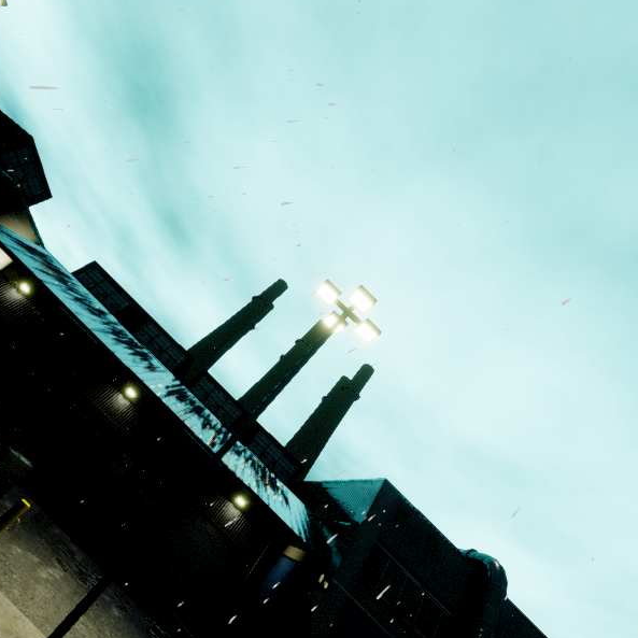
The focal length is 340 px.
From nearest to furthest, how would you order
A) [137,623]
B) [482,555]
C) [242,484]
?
1. [137,623]
2. [242,484]
3. [482,555]

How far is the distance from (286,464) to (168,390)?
12041 millimetres

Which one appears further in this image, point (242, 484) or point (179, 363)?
point (179, 363)

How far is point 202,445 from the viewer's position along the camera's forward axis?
52.8 ft

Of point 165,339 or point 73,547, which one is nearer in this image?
point 73,547

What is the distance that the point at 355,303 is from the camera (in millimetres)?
10645

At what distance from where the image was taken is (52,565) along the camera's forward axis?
9.47 metres

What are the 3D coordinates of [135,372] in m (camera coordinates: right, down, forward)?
(-8.88, 2.59, 16.35)

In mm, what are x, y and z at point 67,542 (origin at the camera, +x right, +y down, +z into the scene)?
(-9017, 7992, 12144)

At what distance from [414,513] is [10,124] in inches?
1216

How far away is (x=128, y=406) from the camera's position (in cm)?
2078

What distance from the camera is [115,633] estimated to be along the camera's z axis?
366 inches

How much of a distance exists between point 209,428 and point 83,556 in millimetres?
7553

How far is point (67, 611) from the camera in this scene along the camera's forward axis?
8.02 m

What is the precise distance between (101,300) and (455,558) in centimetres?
2810

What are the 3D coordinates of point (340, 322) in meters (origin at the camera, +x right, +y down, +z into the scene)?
(0.65, 0.10, 10.83)

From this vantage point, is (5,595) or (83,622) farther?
(83,622)

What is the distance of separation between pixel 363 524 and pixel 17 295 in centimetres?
2378

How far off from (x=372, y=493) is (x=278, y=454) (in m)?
10.7

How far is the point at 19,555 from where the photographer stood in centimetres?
834

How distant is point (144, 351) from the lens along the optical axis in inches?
852

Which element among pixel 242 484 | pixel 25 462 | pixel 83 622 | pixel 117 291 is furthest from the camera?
pixel 117 291

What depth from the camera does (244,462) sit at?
63.7 ft
